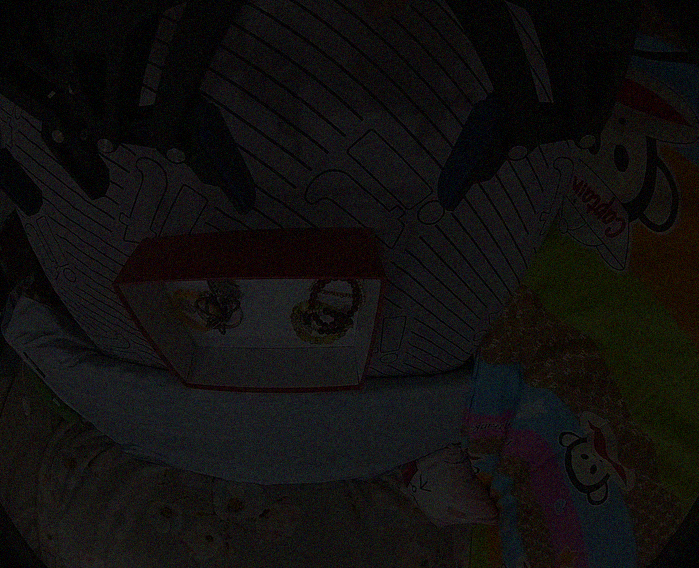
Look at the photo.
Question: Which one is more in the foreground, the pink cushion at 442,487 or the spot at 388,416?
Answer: The spot at 388,416.

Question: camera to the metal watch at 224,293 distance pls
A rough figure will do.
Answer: 25 centimeters.

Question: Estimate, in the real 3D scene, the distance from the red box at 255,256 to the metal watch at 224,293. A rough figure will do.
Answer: 8 centimeters.

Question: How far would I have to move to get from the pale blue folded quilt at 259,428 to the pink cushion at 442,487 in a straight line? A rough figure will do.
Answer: 65 centimeters.

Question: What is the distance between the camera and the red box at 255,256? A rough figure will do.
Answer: 20 centimeters.

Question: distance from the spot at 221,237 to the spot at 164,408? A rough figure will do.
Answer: 44 centimeters.

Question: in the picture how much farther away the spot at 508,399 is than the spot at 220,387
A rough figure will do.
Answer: 13 centimeters.

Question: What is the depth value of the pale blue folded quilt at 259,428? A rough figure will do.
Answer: 47 centimeters.

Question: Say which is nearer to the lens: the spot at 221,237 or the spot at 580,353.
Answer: The spot at 221,237.

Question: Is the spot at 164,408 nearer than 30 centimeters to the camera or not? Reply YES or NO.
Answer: NO.

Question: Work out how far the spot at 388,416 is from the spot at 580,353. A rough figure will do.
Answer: 35 centimeters.

